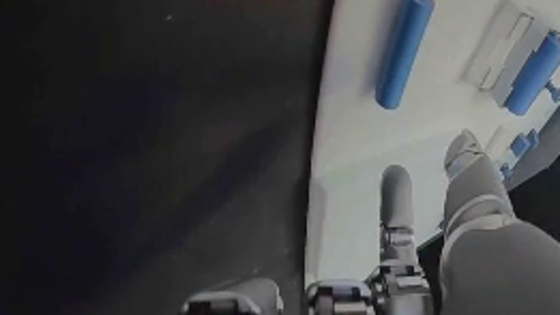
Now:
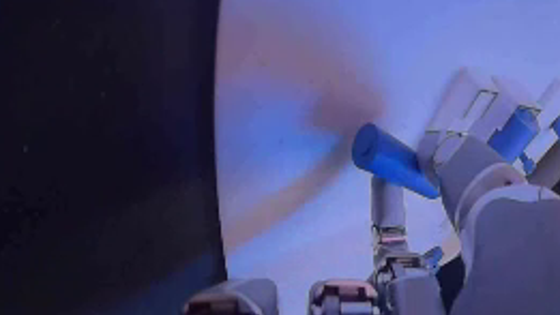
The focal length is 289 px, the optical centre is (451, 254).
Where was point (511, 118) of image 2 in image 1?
[545, 40]
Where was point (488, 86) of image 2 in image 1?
[526, 12]
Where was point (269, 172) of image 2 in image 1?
[360, 74]
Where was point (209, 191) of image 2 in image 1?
[310, 89]
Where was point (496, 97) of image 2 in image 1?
[533, 21]
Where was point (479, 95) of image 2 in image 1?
[520, 19]
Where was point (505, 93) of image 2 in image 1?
[539, 18]
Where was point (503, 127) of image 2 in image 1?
[538, 48]
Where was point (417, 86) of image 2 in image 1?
[472, 11]
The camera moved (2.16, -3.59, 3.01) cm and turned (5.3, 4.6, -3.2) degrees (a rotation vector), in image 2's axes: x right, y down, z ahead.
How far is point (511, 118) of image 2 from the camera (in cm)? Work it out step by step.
Match in image 1: (545, 40)
Lens distortion: too large to triangulate
Depth ≈ 16.4 cm
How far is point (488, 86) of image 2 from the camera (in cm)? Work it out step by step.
Match in image 1: (526, 12)
Lens distortion: too large to triangulate
Depth ≈ 14.1 cm
